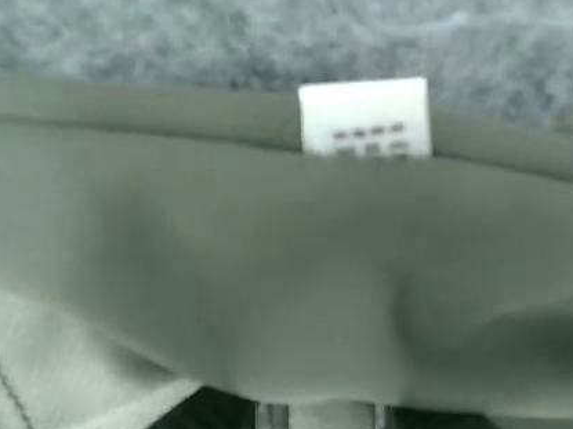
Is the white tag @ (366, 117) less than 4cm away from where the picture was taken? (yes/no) no
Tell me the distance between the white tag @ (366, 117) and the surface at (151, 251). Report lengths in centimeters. 4.0
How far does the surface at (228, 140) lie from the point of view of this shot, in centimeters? 9.3
